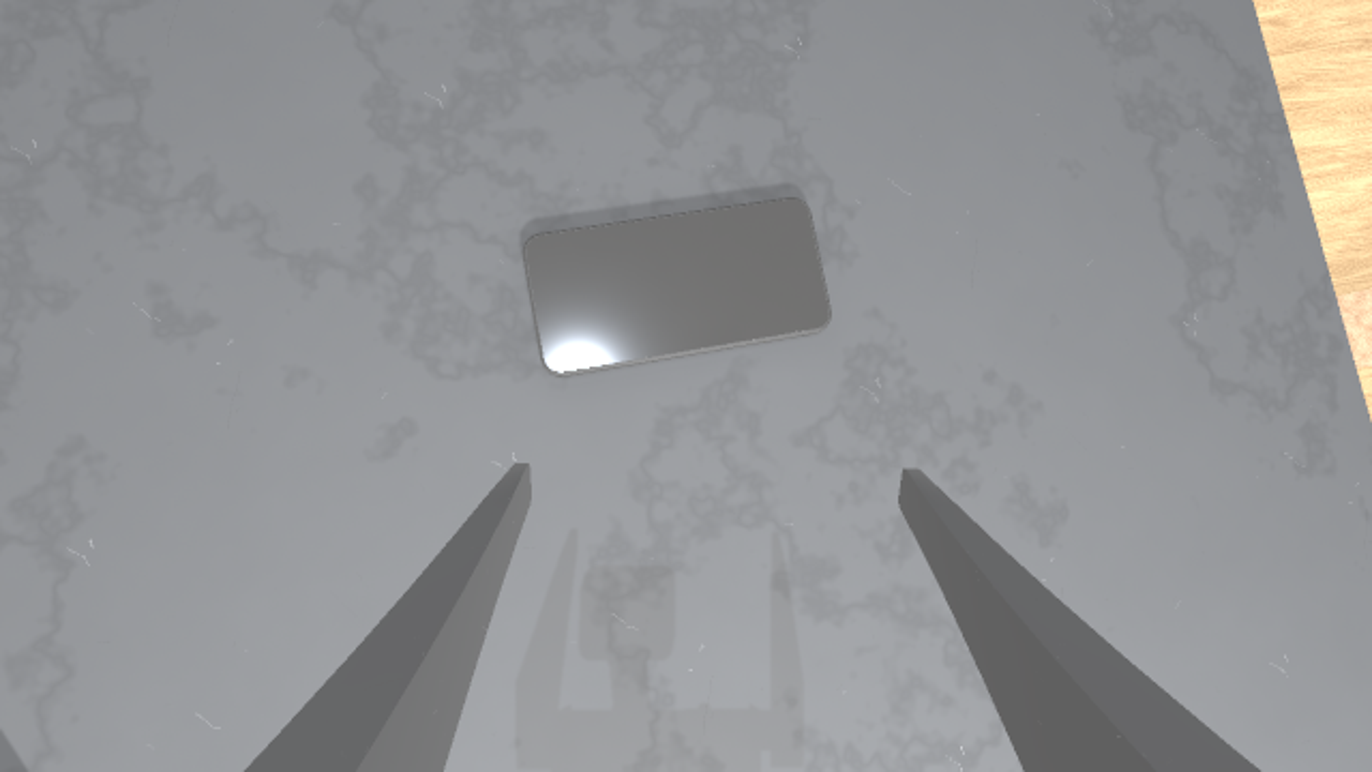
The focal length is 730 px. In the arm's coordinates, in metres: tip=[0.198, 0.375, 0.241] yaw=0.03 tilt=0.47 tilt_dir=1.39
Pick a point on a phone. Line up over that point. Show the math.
Phone: at (676, 286)
Going straight down, the gripper lands at: (651, 470)
Gap right in the image ≈ 0.011 m
Gap up in the image ≈ 0.098 m
Image right, in the arm's axes = (cos(yaw), sin(yaw)) = (cos(0.03), sin(0.03)) = (1.000, 0.030)
Image up, in the arm's axes = (-sin(yaw), cos(yaw)) = (-0.030, 1.000)
Move = gap right · image right + gap up · image up = 0.011 · (1.000, 0.030) + 0.098 · (-0.030, 1.000) = (0.008, 0.098) m
New position = tip + move = (0.198, 0.375) + (0.008, 0.098) = (0.206, 0.473) m
Length of the move = √(0.008² + 0.098²) = 0.098 m
Lined up before the move (within 0.02 m)? 0.098 ≥ 0.02, so no
